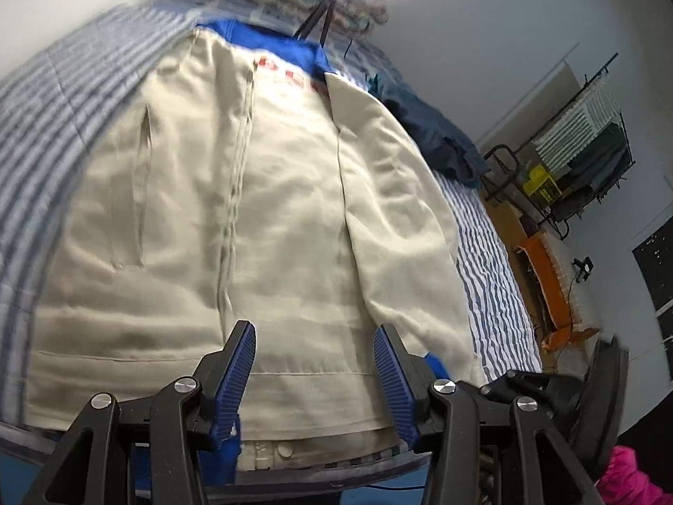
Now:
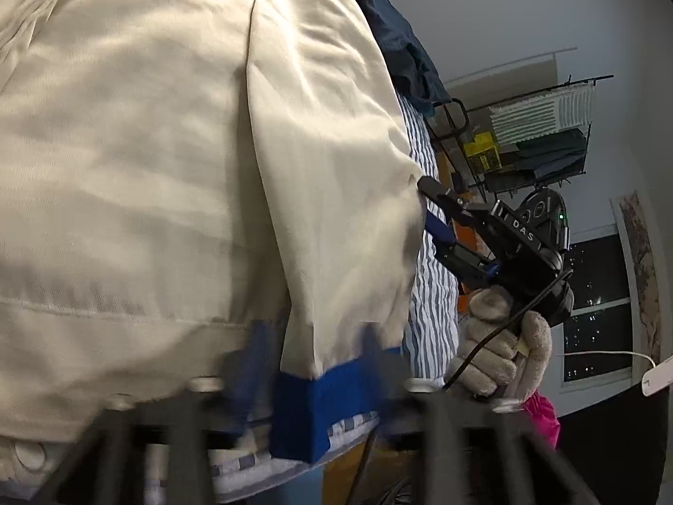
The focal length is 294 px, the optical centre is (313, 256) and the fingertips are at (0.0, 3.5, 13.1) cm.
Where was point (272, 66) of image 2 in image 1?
[360, 208]
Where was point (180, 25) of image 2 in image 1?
[308, 207]
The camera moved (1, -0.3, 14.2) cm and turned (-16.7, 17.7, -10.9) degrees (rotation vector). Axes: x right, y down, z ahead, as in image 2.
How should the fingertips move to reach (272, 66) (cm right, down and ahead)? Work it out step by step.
Same point in image 1: (360, 208)
Lens distortion: too large to triangulate
Depth ≈ 16.3 cm
Right of the camera ≈ -2.7 cm
Down from the camera ≈ -12.5 cm
From the fingertips = (right, down, depth) - fingertips = (-2.7, -12.5, 16.3) - (0.0, 3.5, 13.1) = (-2.7, -16.0, 3.2) cm
Between the fingers? no
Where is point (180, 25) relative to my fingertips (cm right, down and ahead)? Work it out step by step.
Same point in image 1: (308, 207)
Lens distortion: too large to triangulate
Depth ≈ 11.9 cm
Right of the camera ≈ -7.8 cm
Down from the camera ≈ -13.6 cm
From the fingertips = (right, down, depth) - fingertips = (-7.8, -13.6, 11.9) - (0.0, 3.5, 13.1) = (-7.8, -17.1, -1.2) cm
Between the fingers? no
